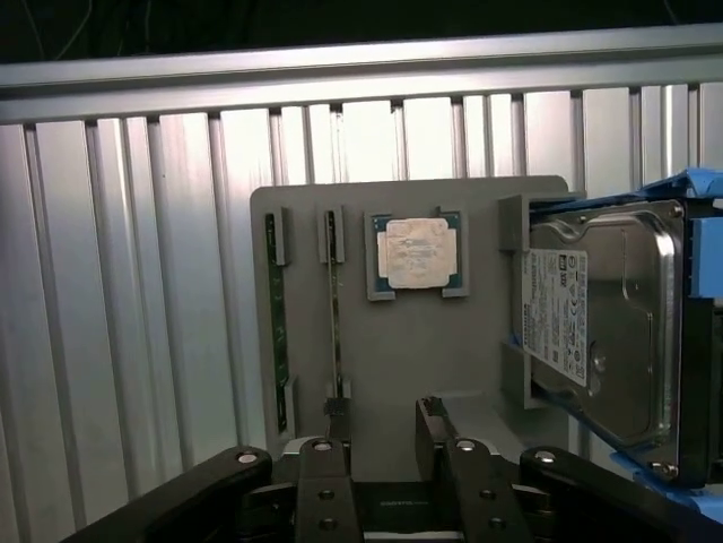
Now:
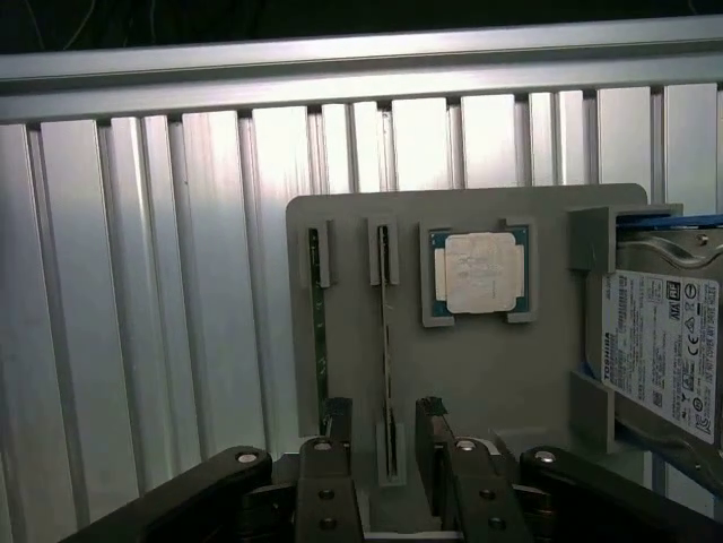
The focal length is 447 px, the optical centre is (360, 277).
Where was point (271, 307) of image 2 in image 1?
[238, 285]
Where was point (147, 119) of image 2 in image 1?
[129, 120]
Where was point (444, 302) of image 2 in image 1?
[386, 279]
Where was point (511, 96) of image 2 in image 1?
[447, 99]
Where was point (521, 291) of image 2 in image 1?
[454, 269]
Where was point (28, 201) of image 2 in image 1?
[25, 193]
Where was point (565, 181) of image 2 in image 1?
[496, 173]
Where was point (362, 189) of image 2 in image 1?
[316, 181]
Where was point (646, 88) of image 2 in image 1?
[567, 92]
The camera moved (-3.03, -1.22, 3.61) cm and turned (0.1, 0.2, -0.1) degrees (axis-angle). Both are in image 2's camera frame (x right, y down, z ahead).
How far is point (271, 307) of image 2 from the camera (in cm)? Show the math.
Same point in image 1: (238, 285)
Lens distortion: small
With the camera's turn undone = (238, 285) rotated by (-0.1, -0.2, 0.1) degrees = (236, 286)
Shift in x = 236 - 271 = -35 px
Pixels from centre = 236 - 360 = -124 px
Depth = (focal length * move right - pixels from centre * move ahead) / shift = (447 * (-3.03) - (-124) * 3.61) / (-35) = (-1354.41 - (-447.64)) / (-35) = -906.77 / (-35) = 25.9 cm
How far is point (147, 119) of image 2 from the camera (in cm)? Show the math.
Same point in image 1: (129, 120)
Lens distortion: small
With the camera's turn undone = (129, 120) rotated by (-0.1, -0.2, 0.1) degrees = (127, 120)
Shift in x = 127 - 147 = -20 px
Pixels from centre = 127 - 360 = -233 px
Depth = (focal length * move right - pixels from centre * move ahead) / shift = (447 * (-3.03) - (-233) * 3.61) / (-20) = (-1354.41 - (-841.13)) / (-20) = -513.28 / (-20) = 25.7 cm
